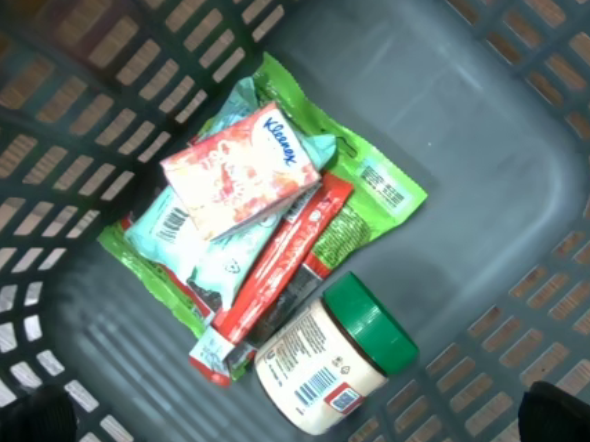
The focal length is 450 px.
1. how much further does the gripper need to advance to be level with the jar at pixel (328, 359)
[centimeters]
Estimated 12.8cm.
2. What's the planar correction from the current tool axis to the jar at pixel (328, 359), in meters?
Move the gripper 0.016m to the right and 0.095m down.
